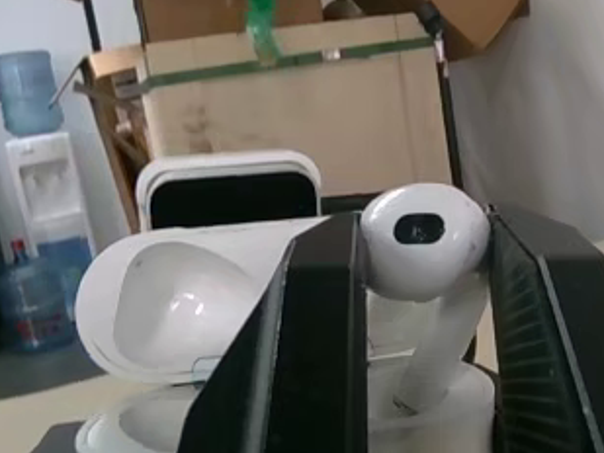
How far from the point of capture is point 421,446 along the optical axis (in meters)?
0.10

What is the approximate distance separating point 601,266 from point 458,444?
0.04 metres

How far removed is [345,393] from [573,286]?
0.080 feet

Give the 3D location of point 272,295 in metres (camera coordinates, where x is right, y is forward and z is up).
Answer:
(-0.003, 0.074, -0.006)

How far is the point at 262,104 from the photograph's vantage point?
984 millimetres

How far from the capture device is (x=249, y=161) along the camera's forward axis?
0.20 m

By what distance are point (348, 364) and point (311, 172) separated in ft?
0.47

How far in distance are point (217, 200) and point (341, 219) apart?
110 mm

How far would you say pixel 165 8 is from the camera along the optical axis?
3.204 ft

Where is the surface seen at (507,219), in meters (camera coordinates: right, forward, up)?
(0.025, 0.091, 0.001)

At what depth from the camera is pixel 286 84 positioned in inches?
38.85

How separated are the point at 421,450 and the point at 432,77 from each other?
3.178 feet

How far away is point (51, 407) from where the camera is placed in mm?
686

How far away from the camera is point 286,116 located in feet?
3.25

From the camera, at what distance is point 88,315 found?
0.443 ft

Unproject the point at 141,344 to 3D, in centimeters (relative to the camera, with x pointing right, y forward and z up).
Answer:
(-2.6, 13.3, -2.0)

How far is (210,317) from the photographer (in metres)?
0.13
